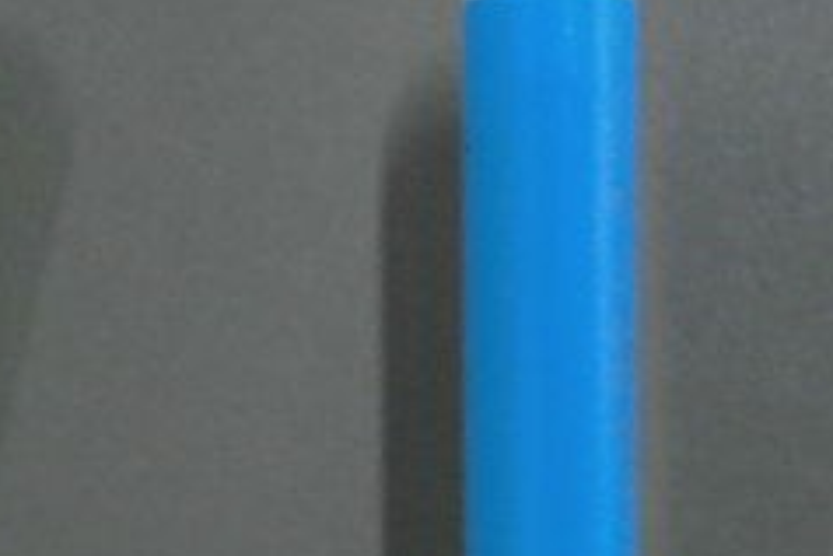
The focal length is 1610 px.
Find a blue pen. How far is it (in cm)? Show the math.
Location: (544, 5)
Opposite edges: (468, 516), (636, 515)
Span in the image = √((636 - 468)² + (516 - 515)²) = 168 px
Actual span ≈ 1.5 cm
Distance = focal length × actual span / span in the image = 1610 × 1.5 / 168 = 14.4 cm
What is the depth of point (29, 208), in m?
0.172
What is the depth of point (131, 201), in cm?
17.2
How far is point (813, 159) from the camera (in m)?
0.171
